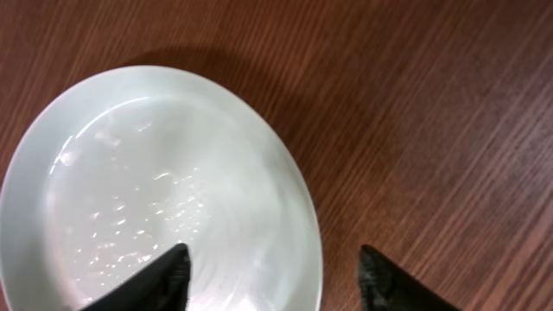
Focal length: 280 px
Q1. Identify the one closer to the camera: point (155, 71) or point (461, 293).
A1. Point (461, 293).

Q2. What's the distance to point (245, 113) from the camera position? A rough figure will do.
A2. 0.14 meters.

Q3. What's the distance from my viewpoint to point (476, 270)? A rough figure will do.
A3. 0.12 meters.

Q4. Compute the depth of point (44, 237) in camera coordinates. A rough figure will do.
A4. 0.18 meters.

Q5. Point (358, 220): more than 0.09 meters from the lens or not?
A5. Yes.

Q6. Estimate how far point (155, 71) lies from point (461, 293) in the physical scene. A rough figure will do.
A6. 0.18 meters.

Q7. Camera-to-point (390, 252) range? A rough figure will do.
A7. 0.13 meters.

